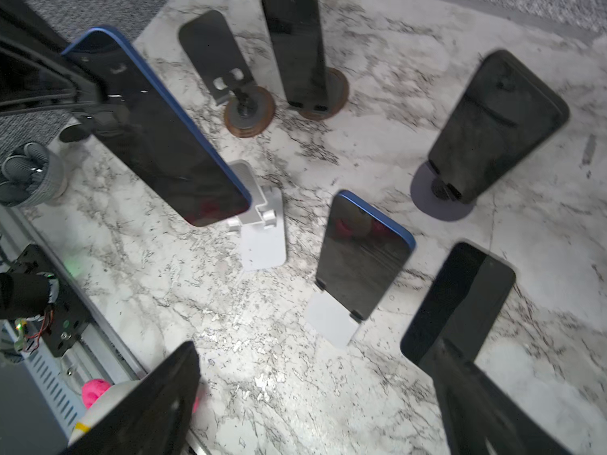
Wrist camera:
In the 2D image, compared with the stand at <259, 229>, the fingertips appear lower.
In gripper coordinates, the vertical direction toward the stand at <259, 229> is down.
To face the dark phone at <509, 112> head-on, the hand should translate 151 millimetres right and 54 millimetres up.
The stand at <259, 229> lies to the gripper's left.
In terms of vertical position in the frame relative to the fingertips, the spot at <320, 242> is further up.
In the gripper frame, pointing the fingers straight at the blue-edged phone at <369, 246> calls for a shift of 48 millimetres right and 38 millimetres down.
